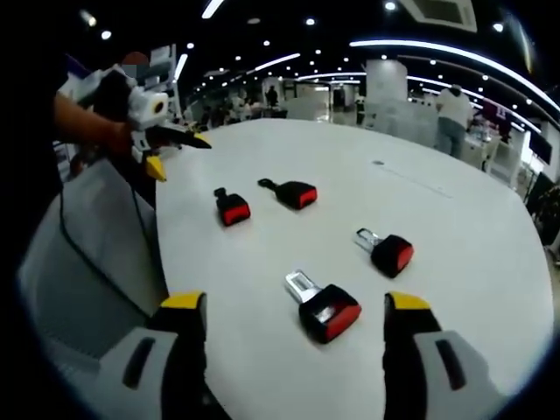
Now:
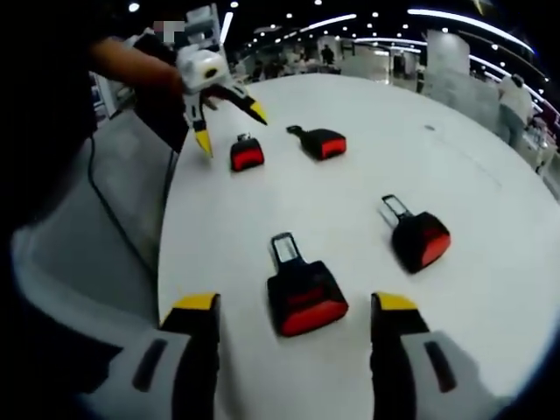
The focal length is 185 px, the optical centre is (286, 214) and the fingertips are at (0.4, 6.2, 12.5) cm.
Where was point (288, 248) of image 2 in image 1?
[302, 281]
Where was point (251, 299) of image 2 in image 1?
[284, 325]
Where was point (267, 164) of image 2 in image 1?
[252, 217]
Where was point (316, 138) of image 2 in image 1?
[292, 191]
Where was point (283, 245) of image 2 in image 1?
[298, 279]
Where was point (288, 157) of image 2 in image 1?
[268, 209]
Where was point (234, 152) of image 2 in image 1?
[222, 209]
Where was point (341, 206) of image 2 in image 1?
[326, 244]
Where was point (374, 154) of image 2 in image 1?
[339, 197]
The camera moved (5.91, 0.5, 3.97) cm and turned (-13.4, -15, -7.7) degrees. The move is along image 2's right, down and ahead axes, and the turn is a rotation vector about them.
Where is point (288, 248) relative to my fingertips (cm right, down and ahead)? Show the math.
Match in image 1: (302, 281)
Lens distortion: small
With the camera's turn undone = (302, 281) rotated by (13.4, 15, 7.7) degrees = (344, 242)
Disparity in x = 344 - 288 = 56 px
Pixels from centre = 344 - 286 = 58 px
Depth = (focal length * move right - pixels from centre * move ahead) / disparity = (185 * 5.91 - 58 * 3.97) / 56 = (1093.35 - 230.26) / 56 = 863.09 / 56 = 15.4 cm
Right of the camera = (x - centre x) * depth / focal length = (288 - 286) * 15.4 / 185 = 0.2 cm
Down from the camera = (y - centre y) * depth / focal length = (248 - 214) * 15.4 / 185 = 2.8 cm
Offset = (right, down, depth) - fingertips = (0.2, 2.8, 15.4) - (0.4, 6.2, 12.5) = (-0.2, -3.4, 2.9) cm
If I closed now, would that point be between the fingertips? no
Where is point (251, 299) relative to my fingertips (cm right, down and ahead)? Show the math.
Match in image 1: (284, 325)
Lens distortion: large, but it mostly cancels out here
With the camera's turn undone = (284, 325) rotated by (13.4, 15, 7.7) degrees = (320, 276)
Disparity in x = 320 - 251 = 69 px
Pixels from centre = 320 - 286 = 34 px
Depth = (focal length * move right - pixels from centre * move ahead) / disparity = (185 * 5.91 - 34 * 3.97) / 69 = (1093.35 - 134.98) / 69 = 958.37 / 69 = 13.9 cm
Right of the camera ~ -2.8 cm
Down from the camera ~ 7.1 cm
Offset = (right, down, depth) - fingertips = (-2.8, 7.1, 13.9) - (0.4, 6.2, 12.5) = (-3.2, 0.9, 1.4) cm
If I closed now, would that point be between the fingertips? maybe
